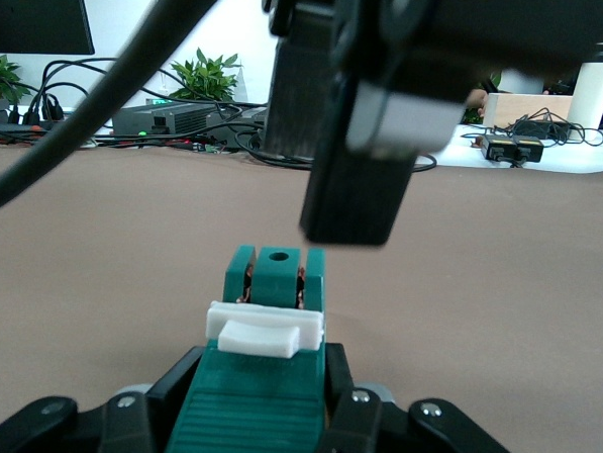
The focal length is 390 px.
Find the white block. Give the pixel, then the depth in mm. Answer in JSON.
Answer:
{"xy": [265, 330], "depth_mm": 124}

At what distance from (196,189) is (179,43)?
1.237ft

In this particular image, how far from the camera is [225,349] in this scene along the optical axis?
116 mm

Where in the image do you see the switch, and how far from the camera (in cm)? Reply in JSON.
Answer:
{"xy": [259, 390], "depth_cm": 12.2}

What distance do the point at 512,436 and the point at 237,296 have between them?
11.8 centimetres

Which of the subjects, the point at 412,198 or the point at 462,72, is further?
the point at 412,198

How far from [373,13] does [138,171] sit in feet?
1.572

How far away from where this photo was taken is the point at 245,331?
122mm

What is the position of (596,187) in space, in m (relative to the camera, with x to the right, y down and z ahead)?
(0.375, -0.049, 0.499)

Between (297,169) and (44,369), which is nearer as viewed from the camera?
(44,369)

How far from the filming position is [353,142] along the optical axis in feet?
0.309

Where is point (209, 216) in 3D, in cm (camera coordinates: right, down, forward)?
(-8.4, -0.9, 35.6)

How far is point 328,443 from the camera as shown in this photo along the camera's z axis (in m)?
0.090

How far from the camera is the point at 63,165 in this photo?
0.521m

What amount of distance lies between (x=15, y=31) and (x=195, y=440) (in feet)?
3.010

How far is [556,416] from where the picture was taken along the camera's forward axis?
6.16 inches

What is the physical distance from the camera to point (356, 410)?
11.0 centimetres

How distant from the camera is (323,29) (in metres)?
0.139
